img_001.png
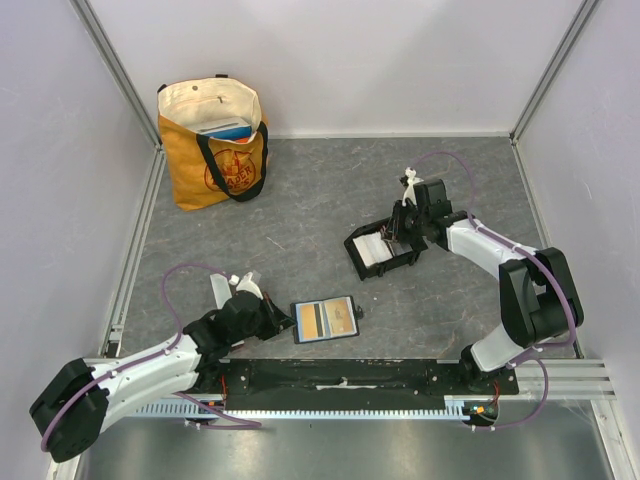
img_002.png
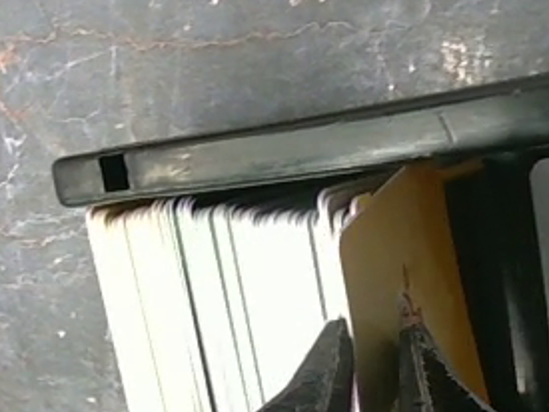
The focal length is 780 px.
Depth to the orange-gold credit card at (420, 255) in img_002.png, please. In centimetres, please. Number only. 16.7
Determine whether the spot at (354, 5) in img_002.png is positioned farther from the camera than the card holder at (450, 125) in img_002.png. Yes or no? Yes
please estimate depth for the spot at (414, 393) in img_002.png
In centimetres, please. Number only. 10.5
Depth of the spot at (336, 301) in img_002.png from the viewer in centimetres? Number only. 15.6
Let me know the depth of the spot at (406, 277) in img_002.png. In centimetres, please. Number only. 16.0
